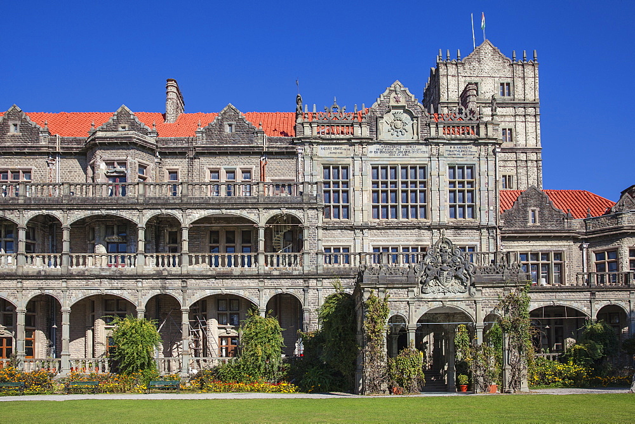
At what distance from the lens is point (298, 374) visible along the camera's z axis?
30.1 m

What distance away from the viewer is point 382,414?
20.4 meters

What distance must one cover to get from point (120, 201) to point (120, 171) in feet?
6.15

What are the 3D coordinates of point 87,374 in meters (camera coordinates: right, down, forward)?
(-8.95, 6.35, 30.73)

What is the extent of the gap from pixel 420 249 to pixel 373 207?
2.90 metres

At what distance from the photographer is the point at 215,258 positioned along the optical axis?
120 ft

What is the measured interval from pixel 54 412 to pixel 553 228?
24168 millimetres

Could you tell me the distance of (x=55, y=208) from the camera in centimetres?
3353

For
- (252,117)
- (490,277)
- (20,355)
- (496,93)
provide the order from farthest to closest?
(496,93)
(252,117)
(20,355)
(490,277)

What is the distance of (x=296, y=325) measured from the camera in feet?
114

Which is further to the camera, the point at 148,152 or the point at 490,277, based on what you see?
the point at 148,152

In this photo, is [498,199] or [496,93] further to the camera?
[496,93]

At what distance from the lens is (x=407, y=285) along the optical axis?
26.5 m

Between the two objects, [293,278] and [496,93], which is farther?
[496,93]

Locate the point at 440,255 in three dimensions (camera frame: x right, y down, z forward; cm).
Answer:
(416, 147, 2667)

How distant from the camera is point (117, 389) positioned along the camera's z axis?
28.9 metres

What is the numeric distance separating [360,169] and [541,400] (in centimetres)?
1531

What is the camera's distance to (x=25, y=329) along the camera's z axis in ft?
113

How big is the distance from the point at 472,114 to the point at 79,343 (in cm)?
2058

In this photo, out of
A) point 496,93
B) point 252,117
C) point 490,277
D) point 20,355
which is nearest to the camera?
point 490,277

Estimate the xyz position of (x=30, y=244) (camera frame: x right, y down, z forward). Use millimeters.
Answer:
(-12917, 1442, 35438)

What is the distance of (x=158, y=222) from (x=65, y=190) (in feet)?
13.9

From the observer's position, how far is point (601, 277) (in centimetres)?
3638
